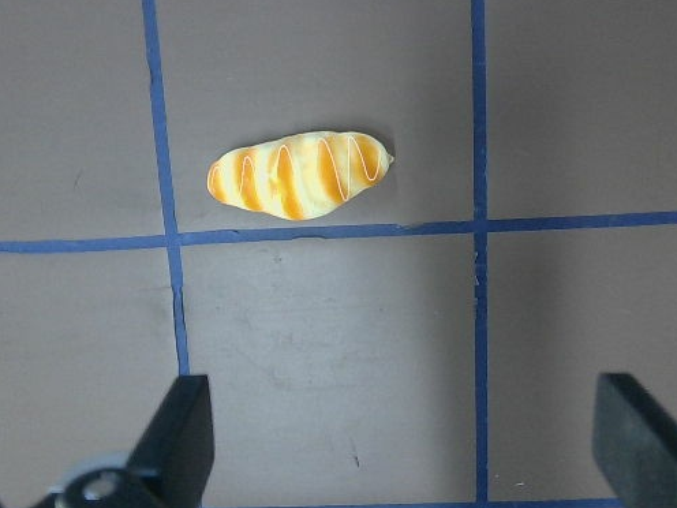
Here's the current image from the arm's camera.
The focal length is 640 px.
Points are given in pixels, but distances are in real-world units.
Give me the direct distance from point x=96, y=426 to point x=489, y=333.

13.1 inches.

Estimate the camera's range to point x=108, y=185.

19.6 inches.

Give the depth of point x=533, y=265 relative to the camera.

19.3 inches.

Does point x=436, y=350 sit beyond the 40 inches mark from the camera?

No.

